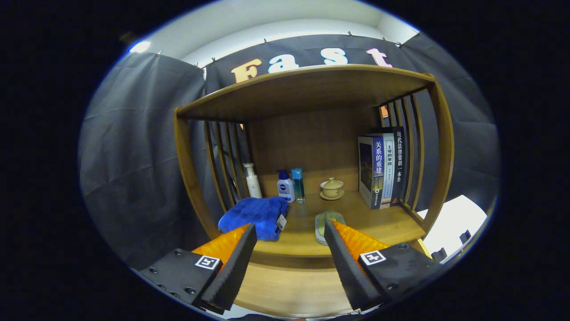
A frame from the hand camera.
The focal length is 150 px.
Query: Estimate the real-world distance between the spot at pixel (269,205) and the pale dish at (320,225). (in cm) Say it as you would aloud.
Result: fifteen centimetres
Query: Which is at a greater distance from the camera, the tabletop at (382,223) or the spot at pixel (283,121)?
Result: the spot at pixel (283,121)
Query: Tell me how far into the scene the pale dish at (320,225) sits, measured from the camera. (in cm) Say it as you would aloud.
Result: thirty-two centimetres
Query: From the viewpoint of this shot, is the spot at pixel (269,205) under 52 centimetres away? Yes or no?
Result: yes
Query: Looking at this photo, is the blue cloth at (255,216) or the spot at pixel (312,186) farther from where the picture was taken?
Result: the spot at pixel (312,186)
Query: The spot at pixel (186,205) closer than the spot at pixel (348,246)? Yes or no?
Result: no
